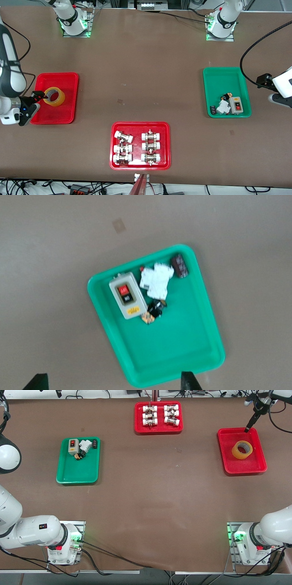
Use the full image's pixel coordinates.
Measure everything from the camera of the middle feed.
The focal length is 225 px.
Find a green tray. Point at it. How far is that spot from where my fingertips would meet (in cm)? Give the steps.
Where the fingertips would meet: at (116, 376), depth ≈ 16.4 cm
Green tray: at (186, 350), depth ≈ 59.0 cm
Ahead = object depth − fingertip depth = 59.0 − 16.4 = 42.6 cm
Right of the fingertips ≈ 15.9 cm
Down from the fingertips ≈ 9.2 cm
Straight-line distance = √(ahead² + right² + down²) = √(42.6² + 15.9² + 9.2²) = 46.4 cm
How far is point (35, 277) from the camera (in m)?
0.568
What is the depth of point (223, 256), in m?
0.516
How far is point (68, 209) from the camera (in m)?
0.514
